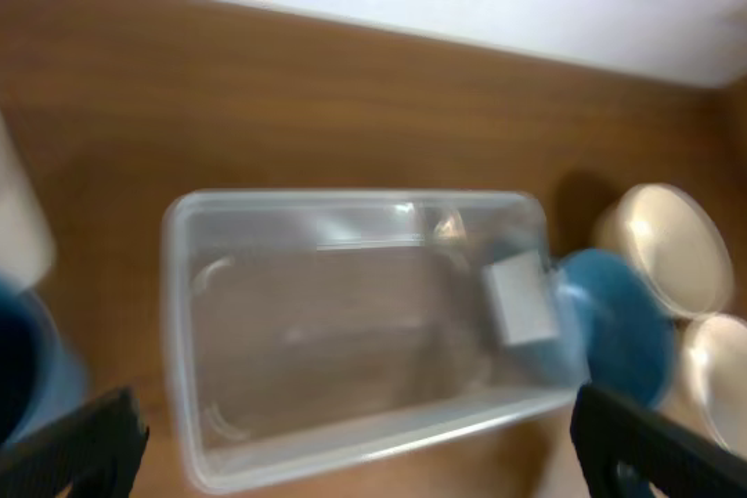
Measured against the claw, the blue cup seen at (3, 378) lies left.
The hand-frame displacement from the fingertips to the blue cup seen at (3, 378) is 243 mm to the left, 139 mm down and 161 mm forward.
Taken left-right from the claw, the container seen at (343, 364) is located 16 mm to the left.
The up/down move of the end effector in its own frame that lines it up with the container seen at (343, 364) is 196 mm down.
